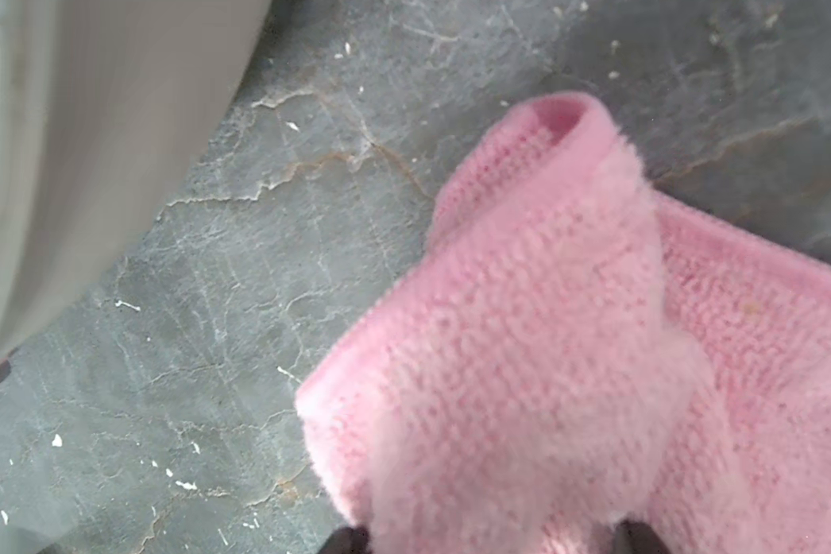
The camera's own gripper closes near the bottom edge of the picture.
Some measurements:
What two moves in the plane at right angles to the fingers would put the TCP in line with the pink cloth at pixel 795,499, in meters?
0.059 meters right, 0.000 meters up
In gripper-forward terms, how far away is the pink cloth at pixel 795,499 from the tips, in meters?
0.011 meters
